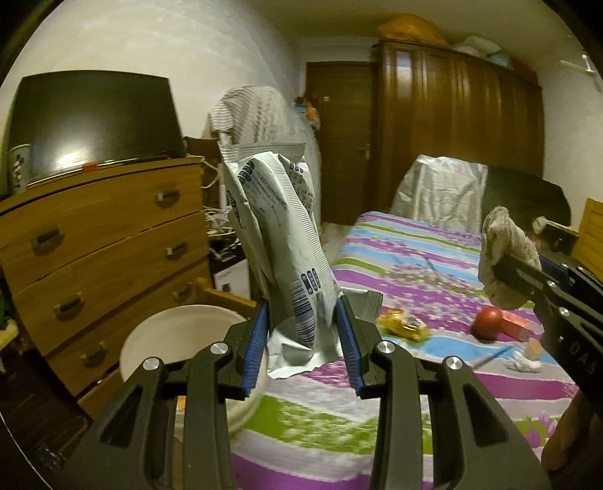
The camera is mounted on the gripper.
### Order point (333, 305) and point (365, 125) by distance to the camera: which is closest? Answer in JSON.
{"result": "point (333, 305)"}

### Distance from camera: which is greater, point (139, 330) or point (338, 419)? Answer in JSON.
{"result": "point (139, 330)"}

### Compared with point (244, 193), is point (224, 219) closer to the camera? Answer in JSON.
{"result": false}

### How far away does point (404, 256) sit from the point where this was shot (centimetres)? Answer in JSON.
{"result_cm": 76}

